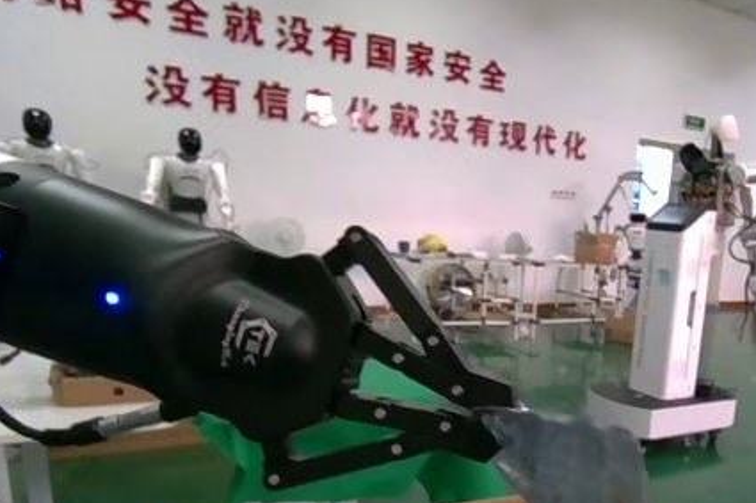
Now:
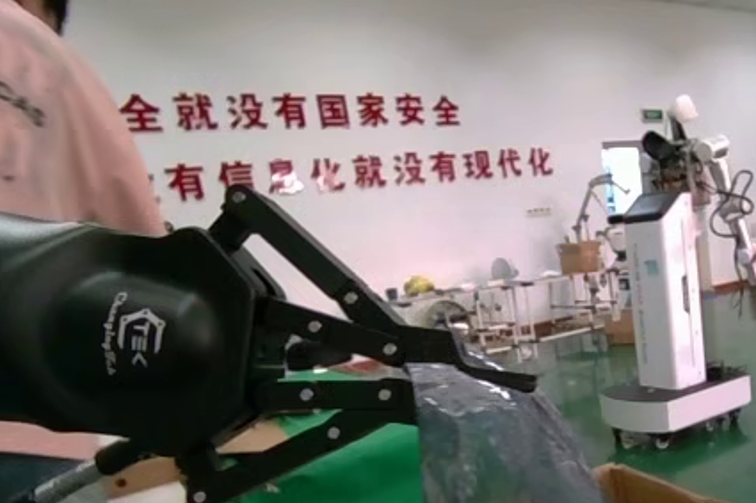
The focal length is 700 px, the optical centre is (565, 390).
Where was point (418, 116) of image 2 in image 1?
[465, 75]
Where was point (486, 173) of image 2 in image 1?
[520, 145]
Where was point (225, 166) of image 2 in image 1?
[262, 85]
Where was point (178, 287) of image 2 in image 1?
[291, 303]
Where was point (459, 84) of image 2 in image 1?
[513, 52]
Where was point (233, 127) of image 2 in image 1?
[279, 47]
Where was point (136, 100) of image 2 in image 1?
[186, 0]
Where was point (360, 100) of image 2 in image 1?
[410, 47]
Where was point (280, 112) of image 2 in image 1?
[328, 43]
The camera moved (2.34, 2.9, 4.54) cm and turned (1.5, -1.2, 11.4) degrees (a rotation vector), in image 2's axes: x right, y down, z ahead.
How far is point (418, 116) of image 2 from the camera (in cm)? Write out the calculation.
Match in image 1: (465, 75)
Lens distortion: small
With the camera's turn undone = (465, 75) rotated by (-1.5, 1.2, -11.4) degrees = (423, 122)
Disparity in y = 122 - 116 = 6 px, too small to triangulate
Depth by eye ≈ 581.4 cm
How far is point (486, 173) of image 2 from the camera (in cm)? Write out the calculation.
Match in image 1: (520, 145)
Lens distortion: small
With the camera's turn undone = (520, 145) rotated by (-1.5, 1.2, -11.4) degrees = (490, 178)
Disparity in y = 178 - 173 = 5 px, too small to triangulate
Depth by eye ≈ 609.9 cm
